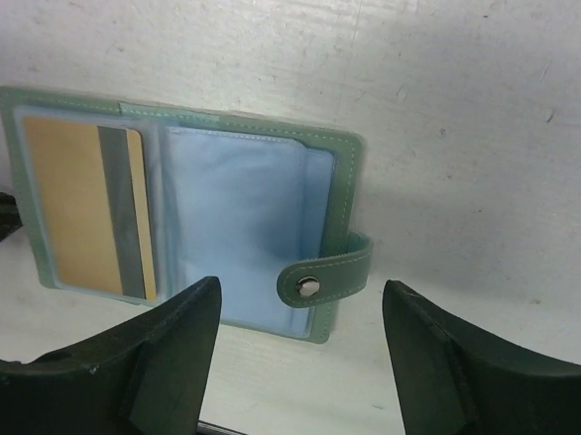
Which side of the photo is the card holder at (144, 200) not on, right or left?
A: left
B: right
B
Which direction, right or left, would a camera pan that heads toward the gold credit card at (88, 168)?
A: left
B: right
A
